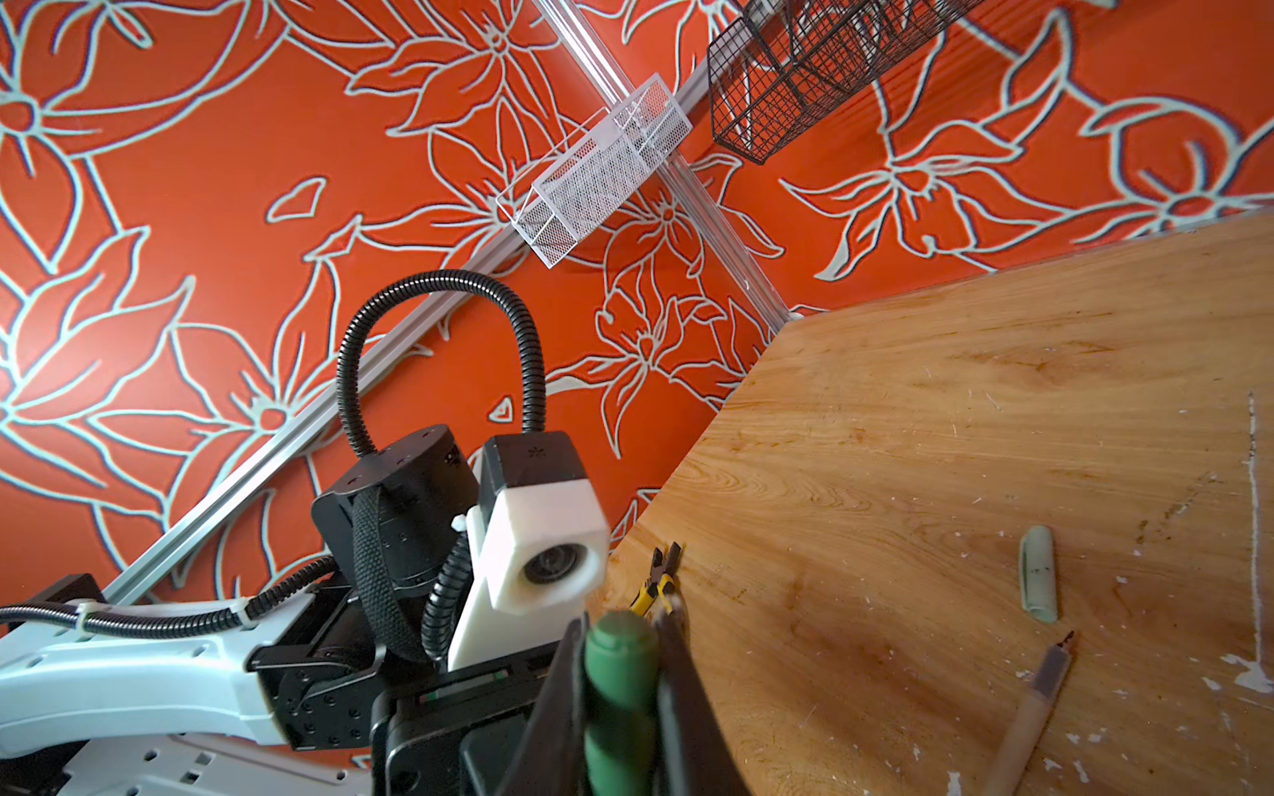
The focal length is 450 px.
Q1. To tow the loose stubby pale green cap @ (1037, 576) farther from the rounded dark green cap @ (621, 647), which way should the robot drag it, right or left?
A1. right

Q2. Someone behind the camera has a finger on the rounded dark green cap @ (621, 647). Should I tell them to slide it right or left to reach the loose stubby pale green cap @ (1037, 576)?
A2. right

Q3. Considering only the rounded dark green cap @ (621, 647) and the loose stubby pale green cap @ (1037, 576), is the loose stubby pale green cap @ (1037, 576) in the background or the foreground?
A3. the background

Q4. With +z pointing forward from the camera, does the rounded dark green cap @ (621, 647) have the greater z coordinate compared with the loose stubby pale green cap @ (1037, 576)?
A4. no

